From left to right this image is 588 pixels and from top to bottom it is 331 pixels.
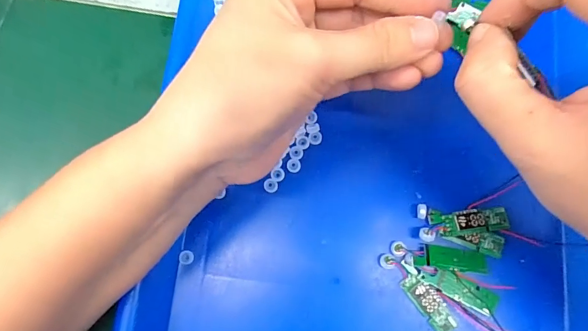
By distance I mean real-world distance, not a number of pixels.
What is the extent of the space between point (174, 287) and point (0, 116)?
17.2cm

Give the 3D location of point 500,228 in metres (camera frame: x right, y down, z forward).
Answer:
(0.112, 0.034, 0.207)

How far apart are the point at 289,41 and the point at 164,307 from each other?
0.15 metres

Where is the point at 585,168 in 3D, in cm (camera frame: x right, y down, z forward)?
(8.8, 0.1, 11.4)

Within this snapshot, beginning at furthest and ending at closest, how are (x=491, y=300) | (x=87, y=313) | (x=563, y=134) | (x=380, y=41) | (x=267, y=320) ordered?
(x=267, y=320), (x=491, y=300), (x=87, y=313), (x=380, y=41), (x=563, y=134)

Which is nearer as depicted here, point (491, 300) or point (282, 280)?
point (491, 300)

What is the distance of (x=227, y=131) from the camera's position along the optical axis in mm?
132

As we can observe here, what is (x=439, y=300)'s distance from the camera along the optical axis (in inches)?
7.89

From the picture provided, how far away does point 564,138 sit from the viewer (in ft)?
0.39

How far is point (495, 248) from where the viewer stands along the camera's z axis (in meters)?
0.21

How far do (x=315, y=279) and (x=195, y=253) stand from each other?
7.4 cm

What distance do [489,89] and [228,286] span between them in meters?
0.17

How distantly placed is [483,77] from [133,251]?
5.88 inches

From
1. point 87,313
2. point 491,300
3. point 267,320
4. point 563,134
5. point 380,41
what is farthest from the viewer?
point 267,320

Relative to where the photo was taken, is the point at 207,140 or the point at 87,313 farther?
the point at 87,313

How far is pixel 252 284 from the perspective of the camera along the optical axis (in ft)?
0.74

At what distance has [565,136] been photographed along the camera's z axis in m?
0.12

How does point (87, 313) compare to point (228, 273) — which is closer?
point (87, 313)

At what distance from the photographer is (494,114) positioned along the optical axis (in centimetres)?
13.1

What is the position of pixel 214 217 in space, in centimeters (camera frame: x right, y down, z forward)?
(-4.6, 3.0, 21.9)

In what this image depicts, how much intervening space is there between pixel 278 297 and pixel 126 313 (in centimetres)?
8.5

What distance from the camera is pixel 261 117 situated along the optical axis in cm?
13.1

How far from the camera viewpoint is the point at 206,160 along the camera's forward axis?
13.9 cm
